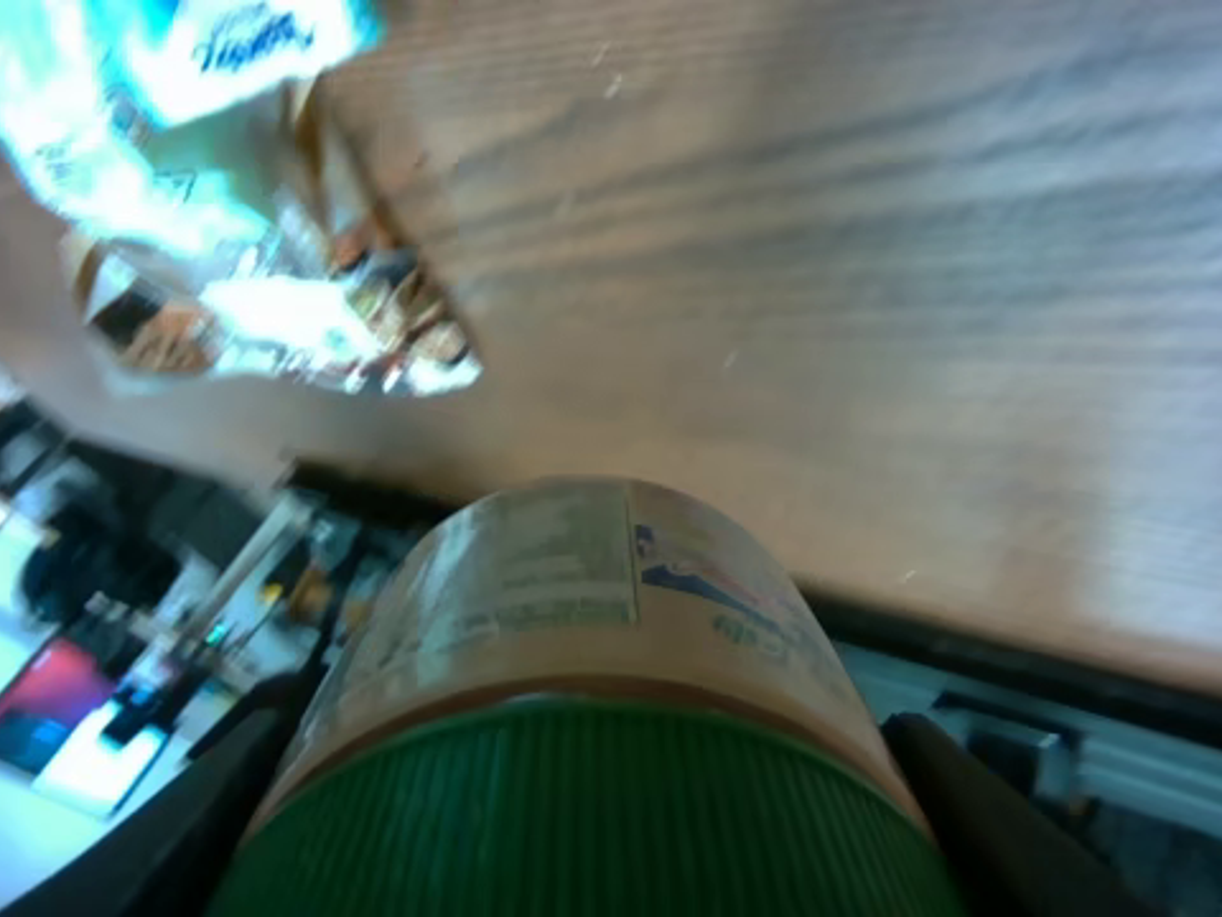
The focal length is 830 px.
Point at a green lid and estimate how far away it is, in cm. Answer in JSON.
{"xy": [561, 806], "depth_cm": 5.7}
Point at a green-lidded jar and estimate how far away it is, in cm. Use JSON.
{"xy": [589, 742], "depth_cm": 6.1}
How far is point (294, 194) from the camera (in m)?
0.216
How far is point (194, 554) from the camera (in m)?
3.361
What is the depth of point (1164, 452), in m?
0.181
